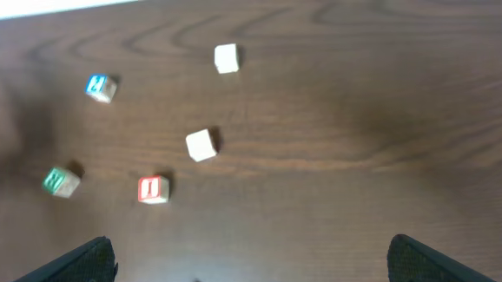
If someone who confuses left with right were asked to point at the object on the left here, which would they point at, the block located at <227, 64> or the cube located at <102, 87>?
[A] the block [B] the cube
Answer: [A]
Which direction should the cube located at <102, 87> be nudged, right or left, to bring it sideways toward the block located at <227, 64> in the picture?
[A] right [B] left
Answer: [A]
